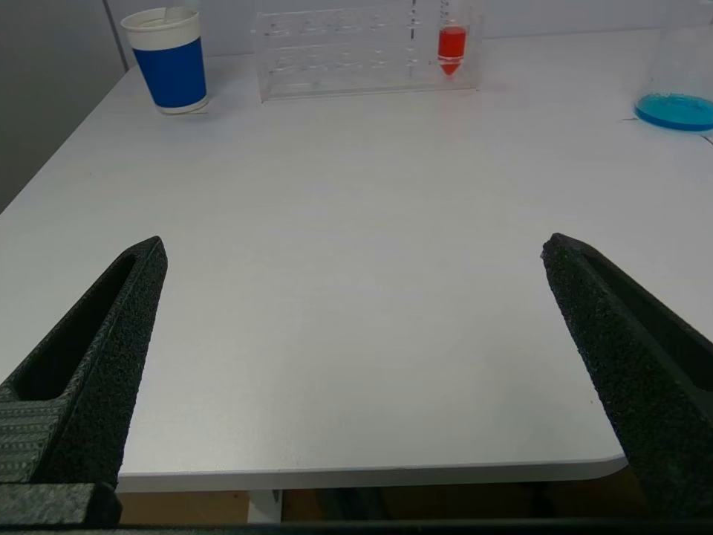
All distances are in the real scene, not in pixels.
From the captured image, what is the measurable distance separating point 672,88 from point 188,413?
48.5cm

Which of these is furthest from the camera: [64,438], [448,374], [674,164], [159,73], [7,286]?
[159,73]

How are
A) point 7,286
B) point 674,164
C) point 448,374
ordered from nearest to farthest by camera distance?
point 448,374 < point 7,286 < point 674,164

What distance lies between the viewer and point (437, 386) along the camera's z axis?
251mm

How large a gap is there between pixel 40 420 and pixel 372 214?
308mm

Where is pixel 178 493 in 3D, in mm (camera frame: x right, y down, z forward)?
(-91, 116, 239)

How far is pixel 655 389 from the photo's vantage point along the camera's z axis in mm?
83

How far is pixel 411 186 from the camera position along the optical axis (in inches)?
15.43

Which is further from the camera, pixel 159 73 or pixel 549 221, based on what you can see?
pixel 159 73

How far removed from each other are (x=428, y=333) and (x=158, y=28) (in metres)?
0.392

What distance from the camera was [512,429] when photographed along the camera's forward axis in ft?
0.763

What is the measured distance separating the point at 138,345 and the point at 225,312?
0.197m

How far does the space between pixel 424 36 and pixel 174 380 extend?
0.513m

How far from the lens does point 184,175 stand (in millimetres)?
418

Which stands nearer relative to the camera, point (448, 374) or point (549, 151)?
point (448, 374)

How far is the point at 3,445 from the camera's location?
6.4 centimetres

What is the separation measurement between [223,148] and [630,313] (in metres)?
0.418

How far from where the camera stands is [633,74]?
542 mm

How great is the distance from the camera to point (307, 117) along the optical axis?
496mm

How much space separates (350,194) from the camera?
1.265 ft

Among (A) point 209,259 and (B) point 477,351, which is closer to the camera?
(B) point 477,351

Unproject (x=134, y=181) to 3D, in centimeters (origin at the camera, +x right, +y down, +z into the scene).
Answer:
(-19.7, -7.6, 41.1)

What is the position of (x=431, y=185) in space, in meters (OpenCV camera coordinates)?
(0.059, -0.066, 0.391)
